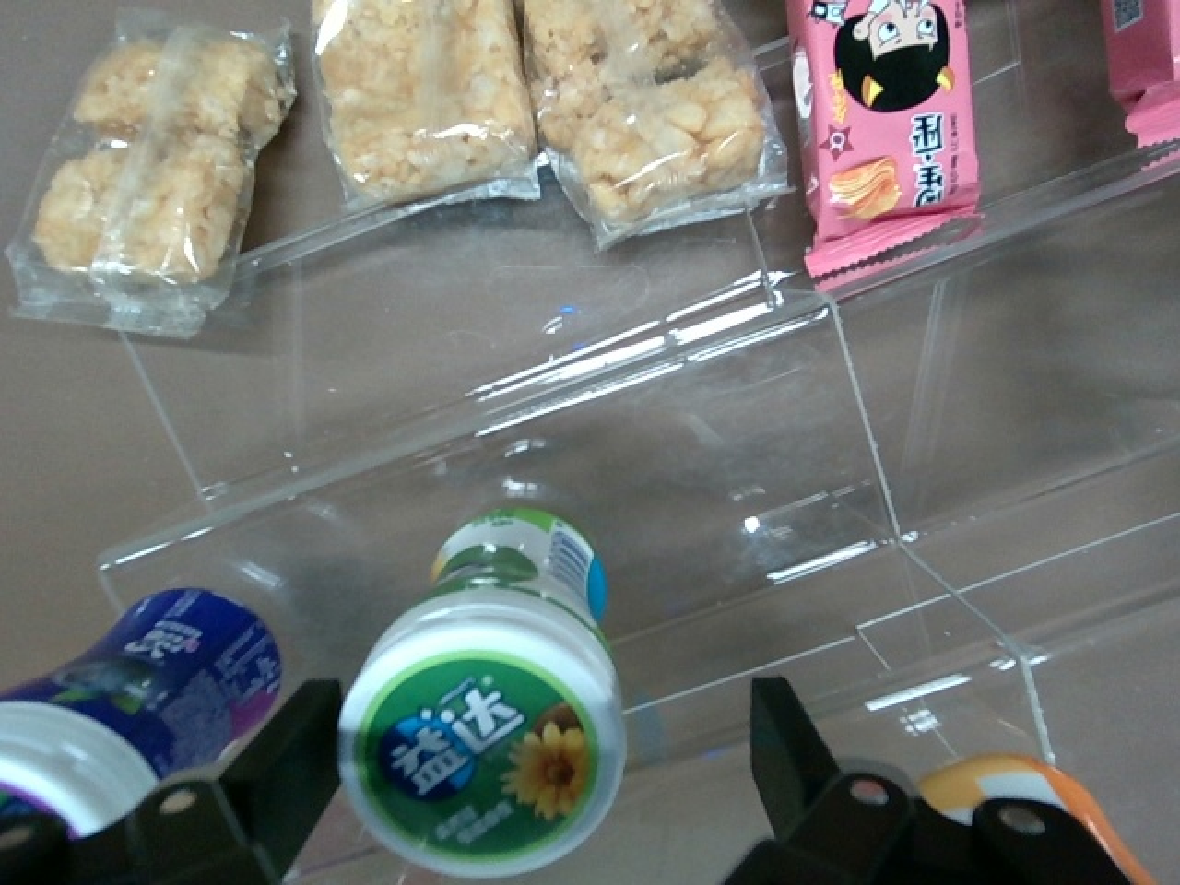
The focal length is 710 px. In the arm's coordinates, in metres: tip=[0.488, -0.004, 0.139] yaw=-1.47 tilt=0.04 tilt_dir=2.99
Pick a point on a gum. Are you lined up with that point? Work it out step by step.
Gum: pixel (483, 740)
Where the gripper would land: (553, 687)
Error right in the picture ≈ -0.012 m
Error up in the picture ≈ 0.001 m
Picture right, in the arm's axes = (cos(yaw), sin(yaw)) = (cos(-1.47), sin(-1.47)) = (0.101, -0.995)
Picture up, in the arm's axes = (-sin(yaw), cos(yaw)) = (0.995, 0.101)
Move = error right * picture right + error up * picture up = -0.012 * (0.101, -0.995) + 0.001 * (0.995, 0.101) = (0.000, 0.012) m
New position = tip + move = (0.488, -0.004) + (0.000, 0.012) = (0.488, 0.008) m
Distance to move = sqrt(0.000^2 + 0.012^2) = 0.012 m
Lined up (within 0.02 m)? 0.012 < 0.02, so yes
